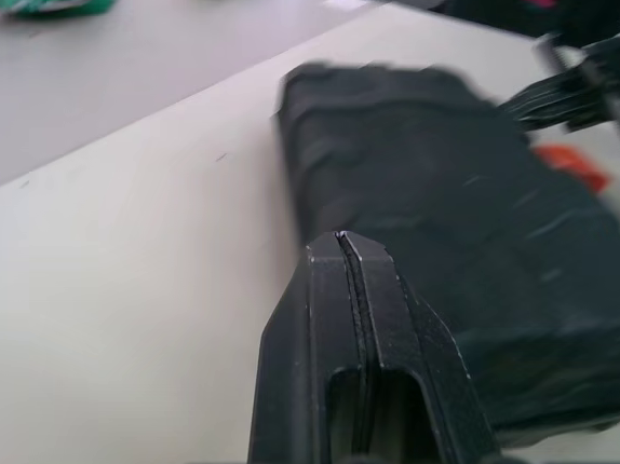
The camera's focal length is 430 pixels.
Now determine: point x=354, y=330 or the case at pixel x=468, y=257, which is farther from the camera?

The case at pixel x=468, y=257 is further away.

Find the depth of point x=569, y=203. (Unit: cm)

About 18.2 centimeters.

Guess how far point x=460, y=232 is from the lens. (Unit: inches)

Estimated at 6.4 inches.

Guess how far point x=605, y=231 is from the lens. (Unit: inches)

Maybe 6.7 inches.

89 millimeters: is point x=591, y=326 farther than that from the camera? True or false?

True.

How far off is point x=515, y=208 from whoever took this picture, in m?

I'd say 0.177 meters.

